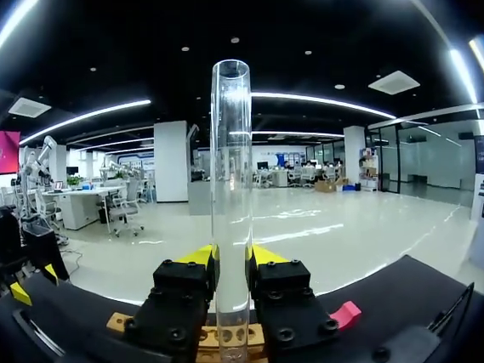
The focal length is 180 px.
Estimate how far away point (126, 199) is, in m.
2.739
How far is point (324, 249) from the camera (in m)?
2.118
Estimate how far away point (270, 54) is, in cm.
225.9
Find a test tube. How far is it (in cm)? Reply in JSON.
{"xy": [230, 97], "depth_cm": 9.5}
